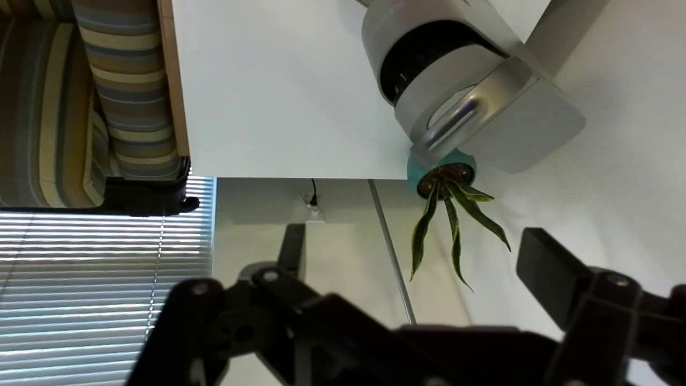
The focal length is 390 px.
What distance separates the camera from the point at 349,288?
1254mm

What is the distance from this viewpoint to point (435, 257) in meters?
1.411

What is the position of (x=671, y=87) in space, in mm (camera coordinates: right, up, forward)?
(588, 192, 706)

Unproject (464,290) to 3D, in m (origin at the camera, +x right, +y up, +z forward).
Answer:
(0.405, -0.322, 1.313)

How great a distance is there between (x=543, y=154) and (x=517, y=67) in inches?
7.52

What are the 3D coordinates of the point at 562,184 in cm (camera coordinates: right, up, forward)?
(52.4, 2.4, 93.9)

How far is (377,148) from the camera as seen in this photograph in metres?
0.897

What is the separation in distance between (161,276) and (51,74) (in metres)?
0.659

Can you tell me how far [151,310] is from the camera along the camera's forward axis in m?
1.139

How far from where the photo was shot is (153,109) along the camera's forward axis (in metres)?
0.787

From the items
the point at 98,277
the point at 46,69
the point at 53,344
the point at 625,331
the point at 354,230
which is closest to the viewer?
the point at 625,331

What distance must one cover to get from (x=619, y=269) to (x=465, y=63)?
729 millimetres

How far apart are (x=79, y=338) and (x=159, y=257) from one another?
29.1 cm

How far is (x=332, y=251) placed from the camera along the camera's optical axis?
132.1 centimetres

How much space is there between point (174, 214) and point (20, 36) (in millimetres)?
677

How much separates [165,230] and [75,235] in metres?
0.255

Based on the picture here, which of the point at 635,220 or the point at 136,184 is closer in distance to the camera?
the point at 635,220

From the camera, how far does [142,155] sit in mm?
874

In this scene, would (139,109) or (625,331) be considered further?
(139,109)

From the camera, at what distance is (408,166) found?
2.922ft

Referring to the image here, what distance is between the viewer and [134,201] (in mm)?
1230

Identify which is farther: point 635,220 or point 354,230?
point 354,230

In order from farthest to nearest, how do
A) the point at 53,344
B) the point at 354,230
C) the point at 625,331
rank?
the point at 354,230 > the point at 53,344 > the point at 625,331
